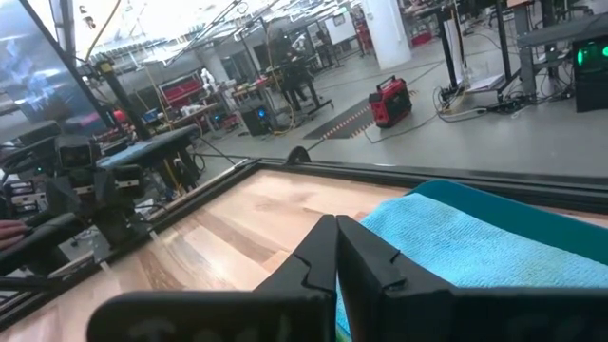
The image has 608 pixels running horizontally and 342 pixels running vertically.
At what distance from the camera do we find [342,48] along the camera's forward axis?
16.337 ft

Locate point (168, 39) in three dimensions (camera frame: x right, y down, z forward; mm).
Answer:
(-1892, -1849, 4264)

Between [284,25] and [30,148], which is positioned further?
[284,25]

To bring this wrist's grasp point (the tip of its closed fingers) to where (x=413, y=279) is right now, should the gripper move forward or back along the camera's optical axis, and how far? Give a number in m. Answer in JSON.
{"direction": "back", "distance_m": 0.047}

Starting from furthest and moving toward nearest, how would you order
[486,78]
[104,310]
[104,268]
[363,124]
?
[363,124], [486,78], [104,268], [104,310]

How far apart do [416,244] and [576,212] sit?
0.206 metres

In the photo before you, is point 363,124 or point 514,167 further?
point 363,124

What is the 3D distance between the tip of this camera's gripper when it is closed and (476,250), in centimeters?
15.0

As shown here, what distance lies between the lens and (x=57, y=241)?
31.13 inches

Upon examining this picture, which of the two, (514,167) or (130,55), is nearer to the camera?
(514,167)

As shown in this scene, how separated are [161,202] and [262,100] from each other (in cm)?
399.2

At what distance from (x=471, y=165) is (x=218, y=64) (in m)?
3.787

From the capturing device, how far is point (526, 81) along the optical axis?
248.0 cm

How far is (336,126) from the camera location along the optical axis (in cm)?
389.6

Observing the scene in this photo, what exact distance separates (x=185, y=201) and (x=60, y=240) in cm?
34.6

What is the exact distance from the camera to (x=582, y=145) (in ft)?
5.945

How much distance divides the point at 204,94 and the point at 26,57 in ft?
13.008

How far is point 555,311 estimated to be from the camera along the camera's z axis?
3.5 centimetres

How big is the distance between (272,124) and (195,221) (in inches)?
160.86

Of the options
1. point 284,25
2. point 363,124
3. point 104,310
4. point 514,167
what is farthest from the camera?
point 284,25

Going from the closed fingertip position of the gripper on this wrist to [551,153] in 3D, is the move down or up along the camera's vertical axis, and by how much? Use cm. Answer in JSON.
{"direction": "up", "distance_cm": 13.5}

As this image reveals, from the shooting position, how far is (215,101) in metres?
4.628

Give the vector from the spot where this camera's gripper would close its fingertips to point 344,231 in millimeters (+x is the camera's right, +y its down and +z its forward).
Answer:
(1, -2, -20)

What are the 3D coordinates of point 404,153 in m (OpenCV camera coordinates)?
(0.830, -0.159, 2.580)

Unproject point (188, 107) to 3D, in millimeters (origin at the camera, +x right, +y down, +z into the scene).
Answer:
(-1691, -941, 4487)

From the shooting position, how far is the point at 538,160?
1.854 m

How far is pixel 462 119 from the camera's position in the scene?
2.760 m
